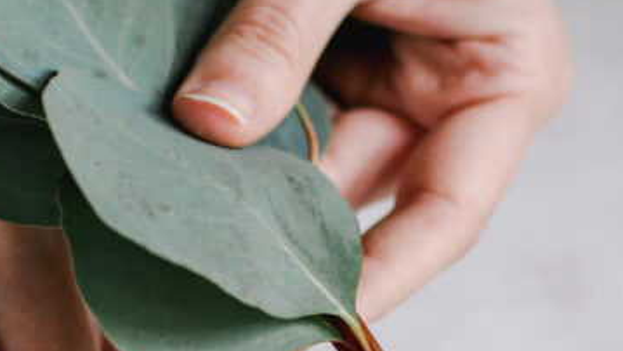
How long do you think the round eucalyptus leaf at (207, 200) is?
It's 62 mm long.
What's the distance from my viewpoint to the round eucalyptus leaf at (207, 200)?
It's about 399 mm away.
